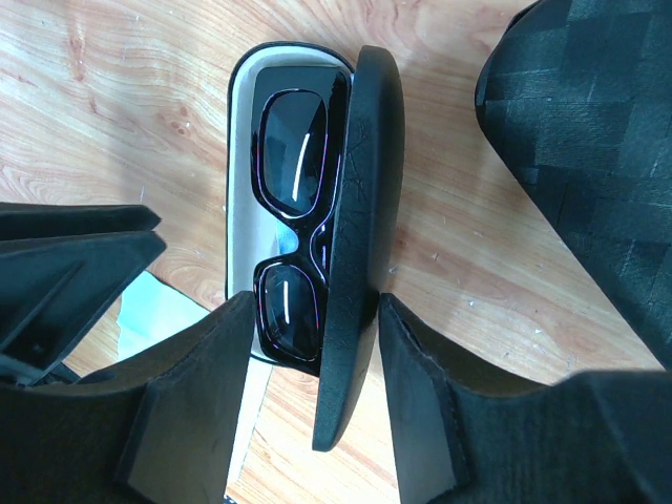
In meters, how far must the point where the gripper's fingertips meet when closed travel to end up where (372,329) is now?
0.024

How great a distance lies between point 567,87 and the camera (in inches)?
4.60

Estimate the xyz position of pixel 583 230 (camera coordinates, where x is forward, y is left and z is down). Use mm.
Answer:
(128, -79, -6)

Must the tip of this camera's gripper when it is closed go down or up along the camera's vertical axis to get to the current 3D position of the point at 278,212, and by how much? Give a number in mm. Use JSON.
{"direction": "up", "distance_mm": 35}

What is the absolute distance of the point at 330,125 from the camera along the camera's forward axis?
0.156 m

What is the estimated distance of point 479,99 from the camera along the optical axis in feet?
0.447

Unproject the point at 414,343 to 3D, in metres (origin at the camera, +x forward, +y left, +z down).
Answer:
(0.095, -0.019, 0.022)

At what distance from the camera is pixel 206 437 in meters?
0.092

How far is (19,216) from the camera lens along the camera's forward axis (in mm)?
190

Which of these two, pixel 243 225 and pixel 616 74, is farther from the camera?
pixel 243 225

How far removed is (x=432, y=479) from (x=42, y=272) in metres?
0.180

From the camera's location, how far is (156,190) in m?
0.257

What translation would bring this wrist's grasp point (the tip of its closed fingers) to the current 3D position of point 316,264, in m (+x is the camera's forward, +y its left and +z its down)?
(0.028, 0.001, -0.013)

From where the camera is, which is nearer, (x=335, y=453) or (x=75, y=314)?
(x=75, y=314)

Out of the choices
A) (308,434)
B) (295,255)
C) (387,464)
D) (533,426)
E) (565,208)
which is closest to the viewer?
(533,426)

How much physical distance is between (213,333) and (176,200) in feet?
0.564

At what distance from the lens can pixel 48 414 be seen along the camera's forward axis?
0.044 m

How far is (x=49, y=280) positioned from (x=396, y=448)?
16.4 centimetres

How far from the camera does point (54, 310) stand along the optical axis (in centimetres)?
18.5

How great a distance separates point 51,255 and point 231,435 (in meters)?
0.122

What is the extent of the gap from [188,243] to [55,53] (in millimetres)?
151

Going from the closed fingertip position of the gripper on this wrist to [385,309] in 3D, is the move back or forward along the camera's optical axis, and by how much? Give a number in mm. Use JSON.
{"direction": "back", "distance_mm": 20}

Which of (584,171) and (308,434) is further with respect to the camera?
(308,434)

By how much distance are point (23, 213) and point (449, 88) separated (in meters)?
0.201

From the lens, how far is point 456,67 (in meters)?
0.160

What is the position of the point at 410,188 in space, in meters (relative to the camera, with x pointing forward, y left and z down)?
(0.184, -0.035, -0.027)

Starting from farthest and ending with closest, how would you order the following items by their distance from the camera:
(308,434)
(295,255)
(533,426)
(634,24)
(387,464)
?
(308,434) → (387,464) → (295,255) → (634,24) → (533,426)
